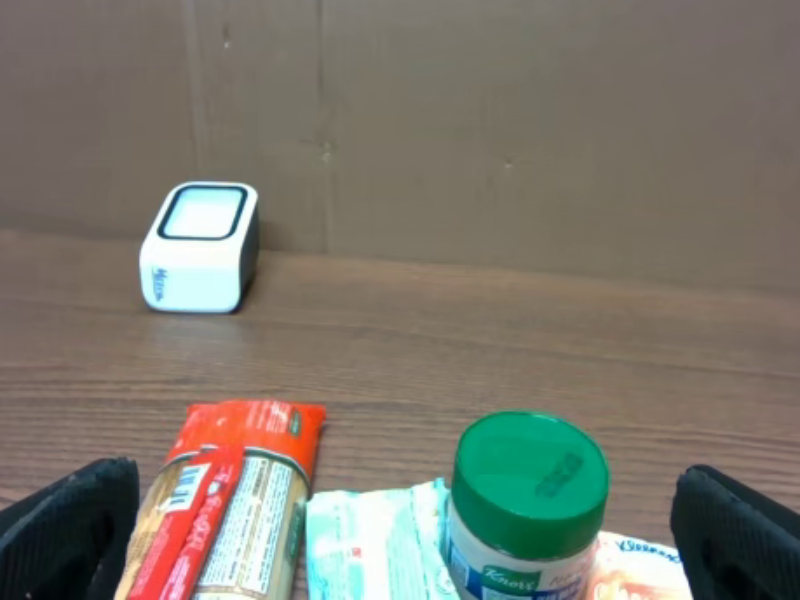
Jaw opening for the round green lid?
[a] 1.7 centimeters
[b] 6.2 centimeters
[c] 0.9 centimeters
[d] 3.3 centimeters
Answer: b
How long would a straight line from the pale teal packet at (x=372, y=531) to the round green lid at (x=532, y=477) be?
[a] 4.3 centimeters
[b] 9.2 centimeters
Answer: b
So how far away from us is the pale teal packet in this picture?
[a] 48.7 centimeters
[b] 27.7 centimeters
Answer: b
